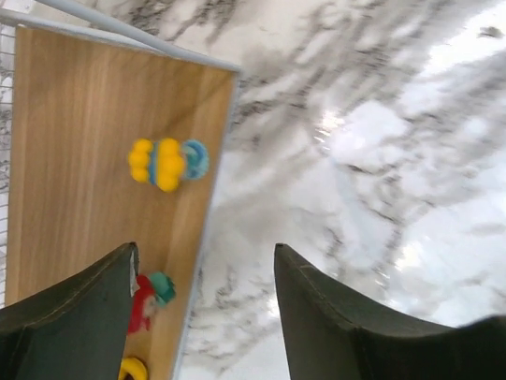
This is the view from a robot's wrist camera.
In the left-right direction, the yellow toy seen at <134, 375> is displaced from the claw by 61 millimeters to the left.
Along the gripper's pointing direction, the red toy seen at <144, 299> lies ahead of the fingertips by 25 millimeters.
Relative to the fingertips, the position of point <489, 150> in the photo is higher.
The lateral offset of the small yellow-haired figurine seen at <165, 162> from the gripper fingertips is 24 millimeters to the left.
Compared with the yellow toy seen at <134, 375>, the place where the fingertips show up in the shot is higher.
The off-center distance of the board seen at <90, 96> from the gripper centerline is 89 millimeters to the left.
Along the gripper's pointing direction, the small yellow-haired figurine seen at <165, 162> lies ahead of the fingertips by 65 millimeters.
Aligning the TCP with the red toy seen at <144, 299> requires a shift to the left.
